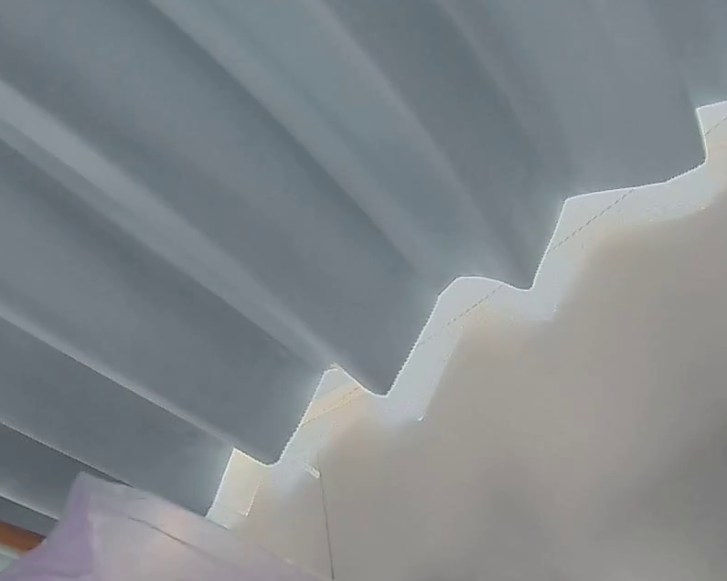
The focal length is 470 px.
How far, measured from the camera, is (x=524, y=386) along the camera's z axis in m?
0.485

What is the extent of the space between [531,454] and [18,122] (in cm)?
54.3

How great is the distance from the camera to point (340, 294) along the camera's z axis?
514mm

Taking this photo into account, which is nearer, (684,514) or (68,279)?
(684,514)

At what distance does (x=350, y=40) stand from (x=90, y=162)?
0.229 m

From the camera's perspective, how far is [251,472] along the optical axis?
681 mm

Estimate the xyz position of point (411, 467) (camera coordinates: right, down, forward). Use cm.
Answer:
(5.8, 19.6, 51.1)

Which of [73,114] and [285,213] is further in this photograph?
[285,213]

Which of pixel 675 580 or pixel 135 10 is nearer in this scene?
pixel 675 580

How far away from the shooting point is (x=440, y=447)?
50.6cm

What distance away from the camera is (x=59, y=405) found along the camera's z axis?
0.527 m

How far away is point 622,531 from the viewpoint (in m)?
0.333

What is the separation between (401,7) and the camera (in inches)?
14.98

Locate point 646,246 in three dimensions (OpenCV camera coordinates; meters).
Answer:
(0.302, -0.055, 0.482)

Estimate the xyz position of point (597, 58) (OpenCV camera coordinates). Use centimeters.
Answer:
(21.2, -21.2, 40.0)

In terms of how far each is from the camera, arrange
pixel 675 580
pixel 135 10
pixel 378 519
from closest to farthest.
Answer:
pixel 675 580 → pixel 135 10 → pixel 378 519

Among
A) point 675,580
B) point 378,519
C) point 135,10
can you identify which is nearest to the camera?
point 675,580

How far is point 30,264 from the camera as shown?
0.421 meters

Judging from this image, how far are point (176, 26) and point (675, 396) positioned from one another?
544 mm

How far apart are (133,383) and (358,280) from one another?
0.282 m

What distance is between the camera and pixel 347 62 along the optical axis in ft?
1.226

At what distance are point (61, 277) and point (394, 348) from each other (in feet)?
1.263

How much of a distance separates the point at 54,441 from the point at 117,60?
46.9 cm
